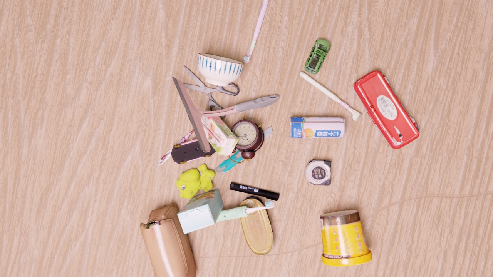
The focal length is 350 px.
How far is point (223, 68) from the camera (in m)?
0.85
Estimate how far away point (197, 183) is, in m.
0.91
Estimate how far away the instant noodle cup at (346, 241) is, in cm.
86.2
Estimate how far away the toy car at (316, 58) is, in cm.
89.5
